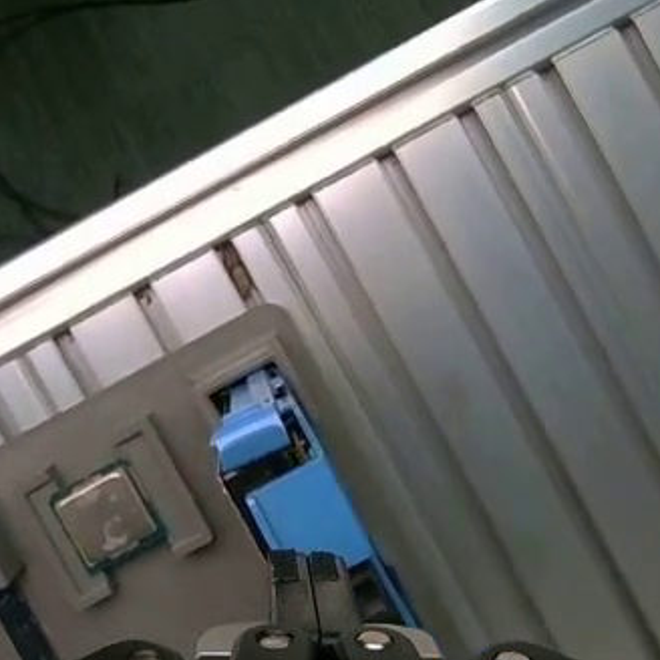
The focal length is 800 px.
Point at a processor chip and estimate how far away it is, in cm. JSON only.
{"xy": [105, 516], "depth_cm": 32.5}
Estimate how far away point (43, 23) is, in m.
1.18
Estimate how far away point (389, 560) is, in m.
0.34
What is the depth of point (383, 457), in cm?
34.5
